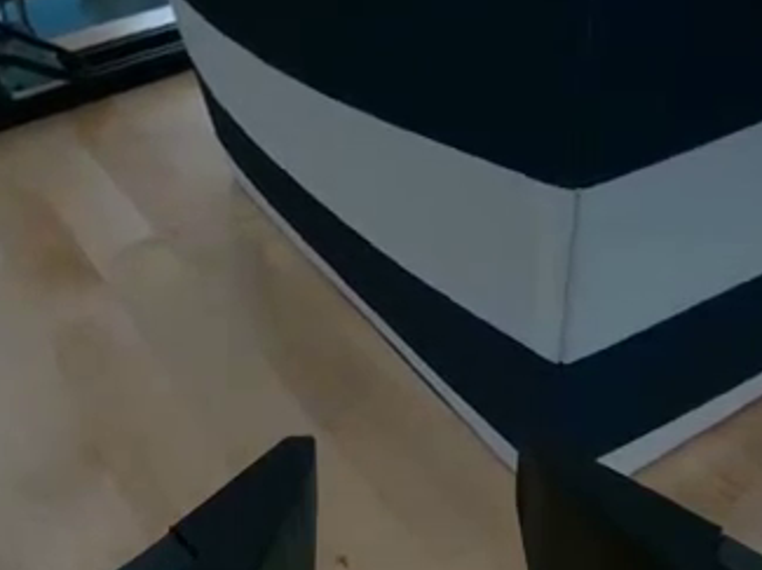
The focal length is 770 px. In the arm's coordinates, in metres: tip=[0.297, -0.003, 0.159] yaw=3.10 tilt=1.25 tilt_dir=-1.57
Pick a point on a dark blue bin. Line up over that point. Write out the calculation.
Dark blue bin: at (573, 167)
Spot straight below the gripper: below the picture
Gap right in the picture: about 0.039 m
Gap up in the picture: about 0.090 m
Picture right, in the arm's axes = (cos(yaw), sin(yaw)) = (cos(3.10), sin(3.10)) = (-0.999, 0.042)
Picture up, in the arm's axes = (-sin(yaw), cos(yaw)) = (-0.042, -0.999)
Move = gap right * picture right + gap up * picture up = 0.039 * (-0.999, 0.042) + 0.090 * (-0.042, -0.999) = (-0.043, -0.088) m
Target = tip + move = (0.297, -0.003) + (-0.043, -0.088) = (0.254, -0.091) m
Distance to move = sqrt((-0.043)^2 + (-0.088)^2) = 0.098 m
Lined up before the move (within 0.02 m)? 0.098 >= 0.02, so no
